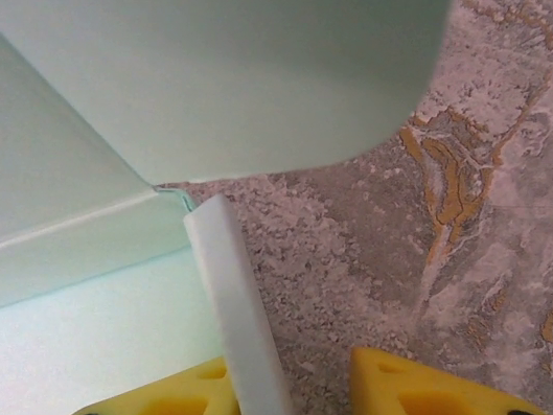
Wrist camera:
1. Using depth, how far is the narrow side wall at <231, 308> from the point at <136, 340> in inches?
approximately 1.8 inches
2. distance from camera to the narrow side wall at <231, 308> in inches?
approximately 2.8 inches
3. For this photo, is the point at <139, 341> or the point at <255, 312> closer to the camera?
the point at <255, 312>
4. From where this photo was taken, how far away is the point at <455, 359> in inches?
approximately 3.7 inches
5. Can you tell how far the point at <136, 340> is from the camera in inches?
approximately 4.1 inches
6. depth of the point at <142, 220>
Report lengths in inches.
approximately 4.2 inches
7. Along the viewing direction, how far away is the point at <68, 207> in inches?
approximately 4.3 inches
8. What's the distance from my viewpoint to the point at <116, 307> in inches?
approximately 4.2 inches
